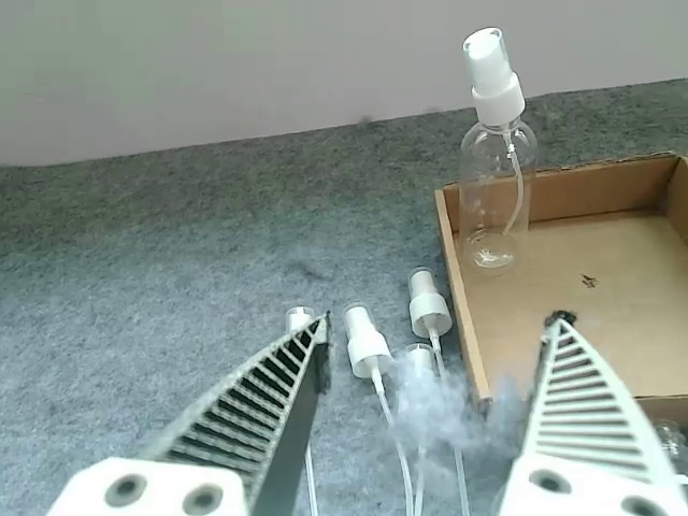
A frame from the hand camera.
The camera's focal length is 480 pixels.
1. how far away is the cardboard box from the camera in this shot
about 303 mm
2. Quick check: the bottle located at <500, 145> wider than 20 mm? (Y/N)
Y
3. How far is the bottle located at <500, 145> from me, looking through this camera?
about 255 mm
